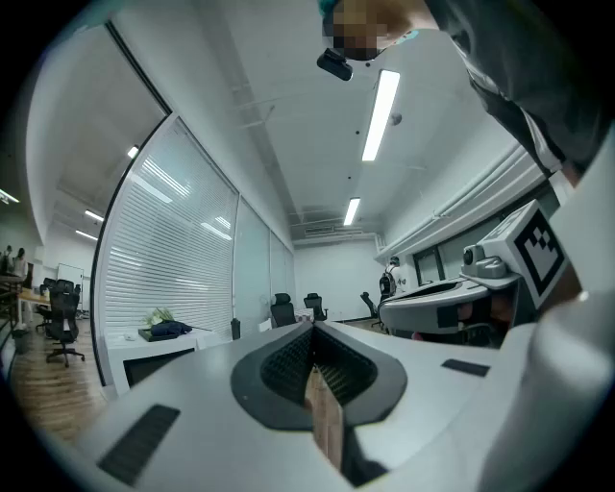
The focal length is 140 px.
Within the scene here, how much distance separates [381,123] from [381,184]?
167.7cm

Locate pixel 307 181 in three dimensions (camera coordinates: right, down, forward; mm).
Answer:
(-23, -1313, 2690)

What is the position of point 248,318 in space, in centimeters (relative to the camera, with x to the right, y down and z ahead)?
(-70.2, 81.7, 151.0)

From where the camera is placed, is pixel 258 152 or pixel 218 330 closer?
pixel 218 330

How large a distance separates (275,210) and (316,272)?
2085 mm

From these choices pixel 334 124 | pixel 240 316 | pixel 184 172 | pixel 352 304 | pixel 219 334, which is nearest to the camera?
pixel 184 172

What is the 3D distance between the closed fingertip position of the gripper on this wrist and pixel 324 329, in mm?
22

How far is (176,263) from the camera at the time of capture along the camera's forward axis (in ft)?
2.44

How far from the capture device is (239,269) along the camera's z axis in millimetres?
1504

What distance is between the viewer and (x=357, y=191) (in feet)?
9.93

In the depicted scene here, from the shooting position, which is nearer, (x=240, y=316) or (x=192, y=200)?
(x=192, y=200)

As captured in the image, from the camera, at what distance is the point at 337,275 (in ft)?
13.33

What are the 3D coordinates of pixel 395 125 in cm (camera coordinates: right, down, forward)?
(126.7, -180.7, 156.5)

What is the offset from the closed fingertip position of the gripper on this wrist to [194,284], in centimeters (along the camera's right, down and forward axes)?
(-83.9, 21.5, 76.8)

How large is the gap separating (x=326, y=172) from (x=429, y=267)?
331.8 cm

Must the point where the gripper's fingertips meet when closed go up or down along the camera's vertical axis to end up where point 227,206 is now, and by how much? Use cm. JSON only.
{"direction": "up", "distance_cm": 48.7}

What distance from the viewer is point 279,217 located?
2.99m

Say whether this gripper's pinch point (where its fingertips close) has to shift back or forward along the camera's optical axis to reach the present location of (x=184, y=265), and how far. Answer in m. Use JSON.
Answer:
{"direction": "forward", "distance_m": 0.696}

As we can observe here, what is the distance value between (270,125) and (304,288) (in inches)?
143.51

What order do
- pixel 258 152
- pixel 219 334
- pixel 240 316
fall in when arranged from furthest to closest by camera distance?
pixel 258 152 > pixel 240 316 > pixel 219 334

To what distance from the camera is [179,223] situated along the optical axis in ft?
2.58

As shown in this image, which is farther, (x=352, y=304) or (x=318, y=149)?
(x=352, y=304)

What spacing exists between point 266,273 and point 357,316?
314.3 centimetres

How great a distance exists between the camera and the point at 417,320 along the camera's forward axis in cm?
9.4

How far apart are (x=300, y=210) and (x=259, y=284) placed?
2.21 meters

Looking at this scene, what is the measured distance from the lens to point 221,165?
1196mm

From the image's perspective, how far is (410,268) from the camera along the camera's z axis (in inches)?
135.18
